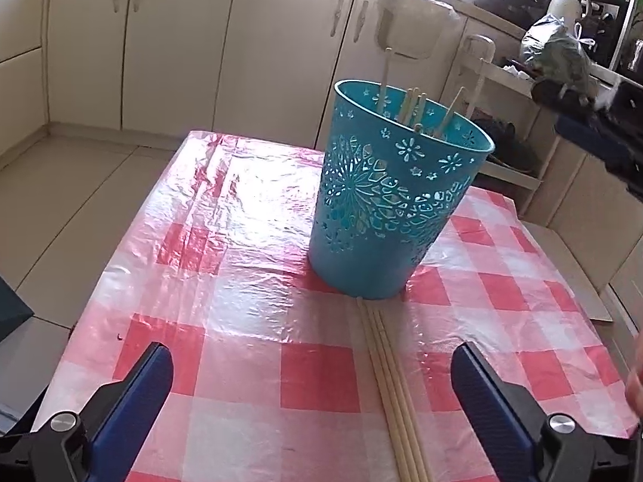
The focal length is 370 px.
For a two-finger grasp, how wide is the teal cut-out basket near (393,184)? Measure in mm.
Probably around 112 millimetres.

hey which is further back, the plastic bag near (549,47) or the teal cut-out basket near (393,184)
I'd go with the plastic bag.

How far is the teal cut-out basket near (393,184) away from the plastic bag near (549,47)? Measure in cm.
I'd say 95.8 centimetres.

